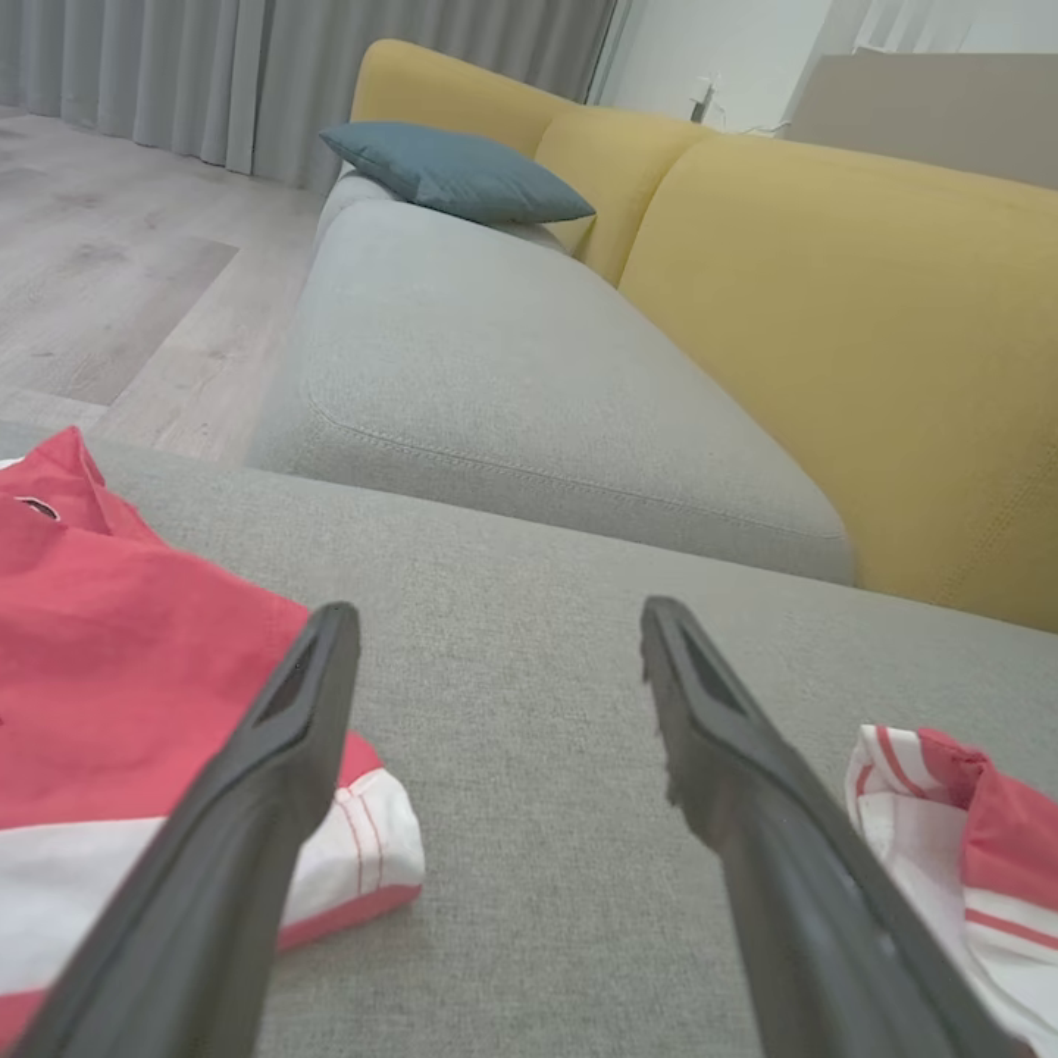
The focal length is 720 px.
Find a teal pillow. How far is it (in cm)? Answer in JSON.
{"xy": [459, 174], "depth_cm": 148.4}
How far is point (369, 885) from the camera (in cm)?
17.5
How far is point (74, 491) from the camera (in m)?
0.27
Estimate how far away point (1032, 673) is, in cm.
43.5
